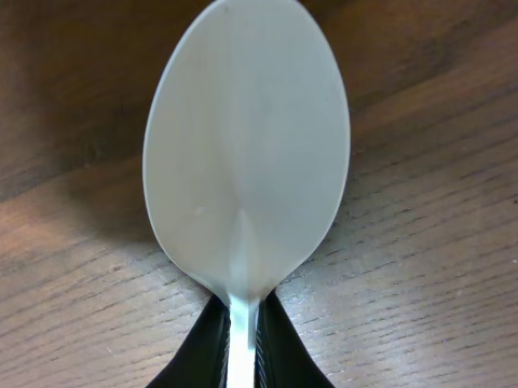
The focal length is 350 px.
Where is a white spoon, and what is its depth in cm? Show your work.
Position in the image: (247, 144)
Edges: (145, 194), (341, 194)
Apparent span = 341 - 145 = 196 px
True span ≈ 4.2 cm
Distance = focal length * true span / apparent span = 350 * 4.2 / 196 = 7.5 cm
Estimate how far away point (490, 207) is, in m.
0.079
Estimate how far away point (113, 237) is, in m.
0.084
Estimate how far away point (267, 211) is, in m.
0.076
